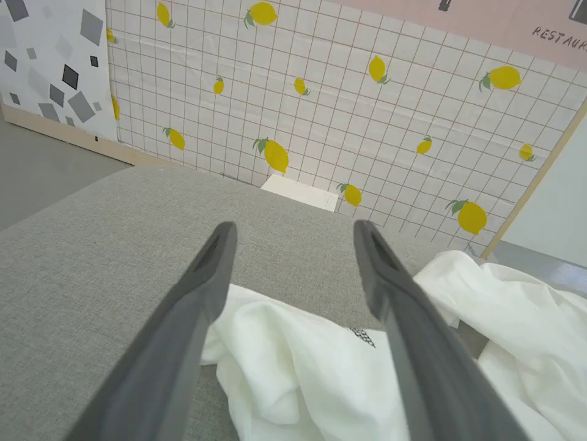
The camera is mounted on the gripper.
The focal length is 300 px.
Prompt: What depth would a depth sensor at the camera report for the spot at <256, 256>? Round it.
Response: 29 centimeters

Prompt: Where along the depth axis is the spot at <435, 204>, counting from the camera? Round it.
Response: 87 centimeters

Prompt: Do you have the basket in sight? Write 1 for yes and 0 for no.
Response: 0

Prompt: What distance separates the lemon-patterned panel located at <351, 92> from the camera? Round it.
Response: 77 centimeters

